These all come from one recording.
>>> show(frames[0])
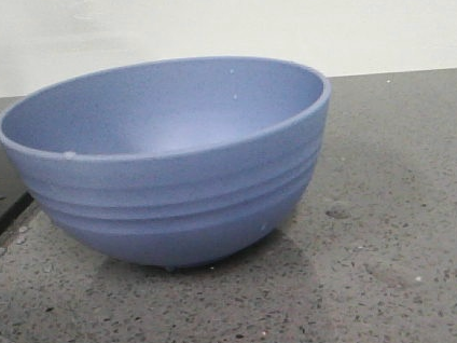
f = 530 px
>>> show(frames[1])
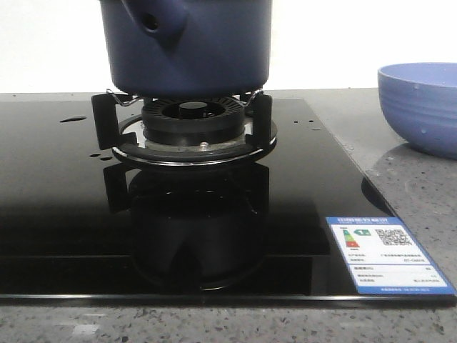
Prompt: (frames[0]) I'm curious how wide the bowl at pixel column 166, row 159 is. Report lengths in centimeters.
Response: 11.7 cm

